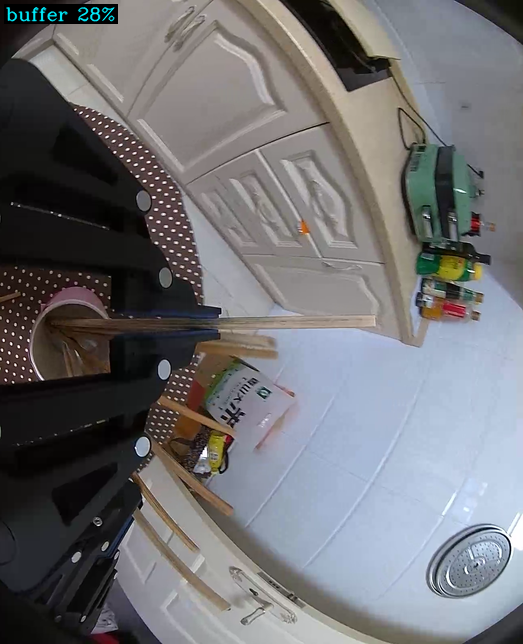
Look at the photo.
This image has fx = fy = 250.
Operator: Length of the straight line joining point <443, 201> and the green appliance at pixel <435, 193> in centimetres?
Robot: approx 2.6cm
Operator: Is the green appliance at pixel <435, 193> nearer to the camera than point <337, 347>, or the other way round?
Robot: It's the green appliance at pixel <435, 193>.
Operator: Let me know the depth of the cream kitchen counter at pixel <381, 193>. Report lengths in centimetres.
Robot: It's roughly 45.1cm from the lens.
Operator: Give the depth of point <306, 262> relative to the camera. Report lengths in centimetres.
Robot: Maybe 83.2cm.
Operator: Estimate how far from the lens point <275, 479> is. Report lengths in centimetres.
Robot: Around 80.6cm.
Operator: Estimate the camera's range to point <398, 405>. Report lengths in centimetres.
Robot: Approximately 74.8cm.
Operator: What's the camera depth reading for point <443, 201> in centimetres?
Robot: 45.0cm, roughly.
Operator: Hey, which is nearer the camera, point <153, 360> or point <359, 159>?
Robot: I'd say point <153, 360>.
